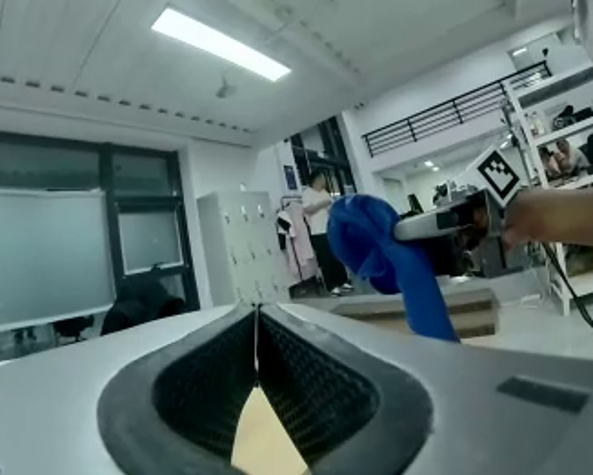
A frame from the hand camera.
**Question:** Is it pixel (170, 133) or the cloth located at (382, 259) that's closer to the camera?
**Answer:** It looks like the cloth located at (382, 259) is nearer.

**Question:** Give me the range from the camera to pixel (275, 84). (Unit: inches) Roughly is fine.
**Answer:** Roughly 111 inches from the viewpoint.

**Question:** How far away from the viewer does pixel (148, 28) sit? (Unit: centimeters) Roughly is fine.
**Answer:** Around 147 centimeters.

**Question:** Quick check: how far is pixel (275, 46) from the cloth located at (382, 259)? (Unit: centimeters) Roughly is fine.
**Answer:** My estimate is 253 centimeters.

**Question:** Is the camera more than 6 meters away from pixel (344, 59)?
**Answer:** No.

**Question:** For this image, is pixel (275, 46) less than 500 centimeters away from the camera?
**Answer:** Yes.

